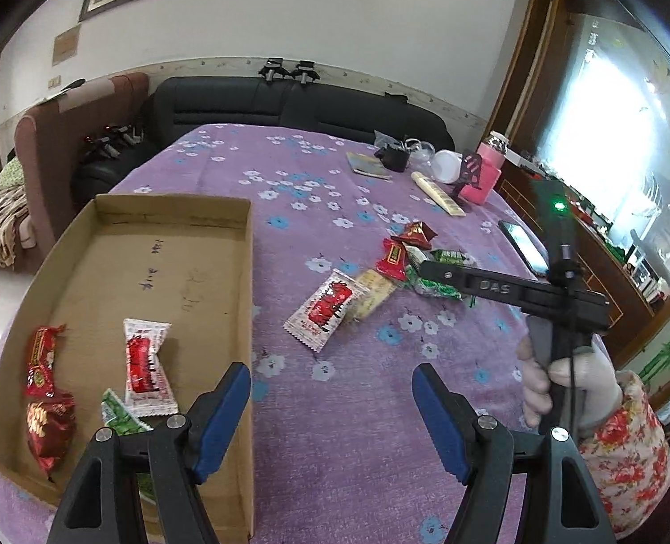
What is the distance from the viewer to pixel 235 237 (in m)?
0.281

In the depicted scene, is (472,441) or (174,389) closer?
(472,441)

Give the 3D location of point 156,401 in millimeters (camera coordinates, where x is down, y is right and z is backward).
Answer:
(80, -114, -133)

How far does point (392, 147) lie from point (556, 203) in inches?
18.81

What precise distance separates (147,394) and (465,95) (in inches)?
82.95

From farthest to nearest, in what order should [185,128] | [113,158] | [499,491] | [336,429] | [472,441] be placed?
[185,128], [113,158], [336,429], [472,441], [499,491]

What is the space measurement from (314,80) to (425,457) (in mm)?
1761

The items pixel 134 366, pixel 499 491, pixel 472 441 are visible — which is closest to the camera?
pixel 499 491

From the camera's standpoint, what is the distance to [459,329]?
0.266m

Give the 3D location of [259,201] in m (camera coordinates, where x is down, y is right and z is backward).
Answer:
(-0.096, -0.101, -0.352)

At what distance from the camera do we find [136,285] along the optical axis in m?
0.198

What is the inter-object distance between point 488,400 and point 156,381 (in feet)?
0.888

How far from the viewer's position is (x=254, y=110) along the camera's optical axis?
4.056 ft

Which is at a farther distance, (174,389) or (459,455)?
(174,389)

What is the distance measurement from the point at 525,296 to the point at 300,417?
6.88 inches

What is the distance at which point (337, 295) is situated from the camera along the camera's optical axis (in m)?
0.227

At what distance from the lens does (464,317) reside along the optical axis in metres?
0.282

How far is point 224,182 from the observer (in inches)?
14.63

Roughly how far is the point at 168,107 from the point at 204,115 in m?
0.245

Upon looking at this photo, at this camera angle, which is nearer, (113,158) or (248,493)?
(248,493)

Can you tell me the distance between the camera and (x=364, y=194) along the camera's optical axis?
17.22 inches

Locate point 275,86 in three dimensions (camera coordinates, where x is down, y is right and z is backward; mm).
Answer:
(-1011, -312, -1206)

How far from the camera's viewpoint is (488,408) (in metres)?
0.198
